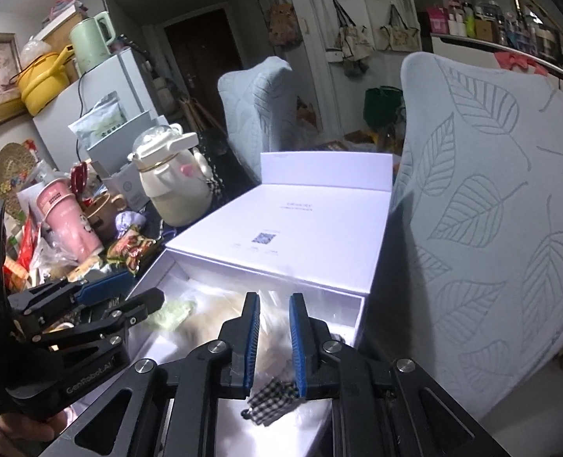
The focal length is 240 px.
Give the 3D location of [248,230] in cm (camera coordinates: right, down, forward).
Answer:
(-3.6, 0.3, 26.0)

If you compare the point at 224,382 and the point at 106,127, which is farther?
the point at 106,127

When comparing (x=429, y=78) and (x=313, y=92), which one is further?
(x=313, y=92)

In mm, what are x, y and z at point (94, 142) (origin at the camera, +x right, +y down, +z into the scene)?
(-449, -213, 427)

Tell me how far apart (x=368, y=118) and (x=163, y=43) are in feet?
9.807

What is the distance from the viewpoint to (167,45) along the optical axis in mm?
2410

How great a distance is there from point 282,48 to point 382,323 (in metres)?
2.327

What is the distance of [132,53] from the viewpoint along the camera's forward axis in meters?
0.583

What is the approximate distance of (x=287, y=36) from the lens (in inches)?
59.29

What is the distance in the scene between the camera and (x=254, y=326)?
9.2 cm

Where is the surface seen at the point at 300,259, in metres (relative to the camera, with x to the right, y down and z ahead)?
(0.016, 0.026, 0.202)

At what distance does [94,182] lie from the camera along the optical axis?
54.9 centimetres

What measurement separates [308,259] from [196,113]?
0.904m

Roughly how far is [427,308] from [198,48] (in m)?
3.858

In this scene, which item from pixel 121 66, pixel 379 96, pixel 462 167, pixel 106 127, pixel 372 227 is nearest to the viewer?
pixel 372 227

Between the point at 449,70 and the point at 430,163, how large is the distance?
0.508ft

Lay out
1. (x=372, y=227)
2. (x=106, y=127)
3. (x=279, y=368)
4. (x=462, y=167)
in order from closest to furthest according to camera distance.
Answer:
(x=279, y=368), (x=372, y=227), (x=462, y=167), (x=106, y=127)

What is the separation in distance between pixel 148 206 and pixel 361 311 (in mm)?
497

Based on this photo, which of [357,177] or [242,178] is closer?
[357,177]

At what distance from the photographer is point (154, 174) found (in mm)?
305

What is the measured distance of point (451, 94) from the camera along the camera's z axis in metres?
0.238

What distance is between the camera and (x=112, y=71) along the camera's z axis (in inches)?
22.85

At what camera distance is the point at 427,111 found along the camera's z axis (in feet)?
0.916
